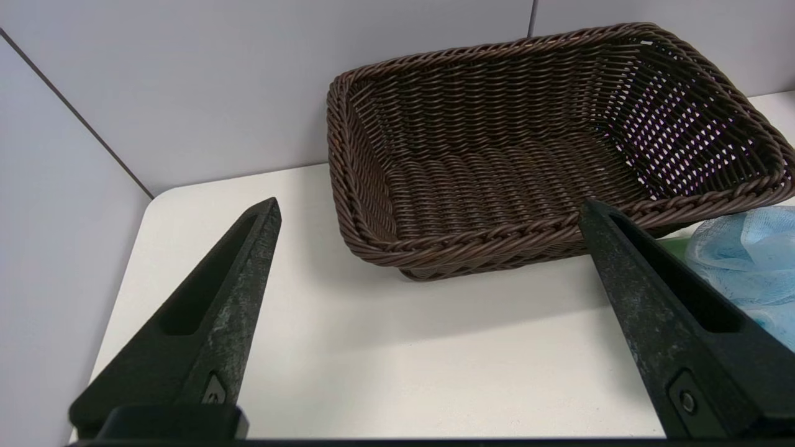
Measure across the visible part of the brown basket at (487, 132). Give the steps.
Real size ~ 30.1 cm
Edges: (332, 180), (763, 116)
Size in the image = sqrt((763 - 332)**2 + (180 - 116)**2) = 436 px
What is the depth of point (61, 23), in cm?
29.7
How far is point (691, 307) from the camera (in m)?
0.083
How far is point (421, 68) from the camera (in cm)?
34.3
